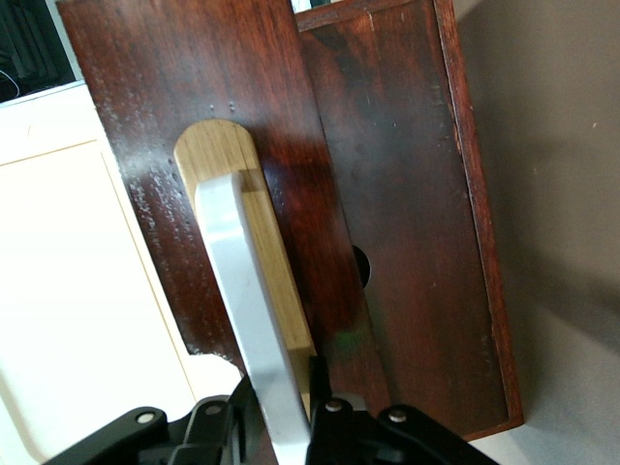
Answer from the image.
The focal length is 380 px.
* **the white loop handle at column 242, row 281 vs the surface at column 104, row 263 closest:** white loop handle at column 242, row 281
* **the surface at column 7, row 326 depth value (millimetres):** 278
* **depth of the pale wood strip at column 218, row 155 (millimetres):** 134
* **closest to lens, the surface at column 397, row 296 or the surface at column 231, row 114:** surface at column 231, row 114
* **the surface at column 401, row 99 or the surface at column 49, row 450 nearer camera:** surface at column 401, row 99
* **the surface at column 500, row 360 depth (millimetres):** 290
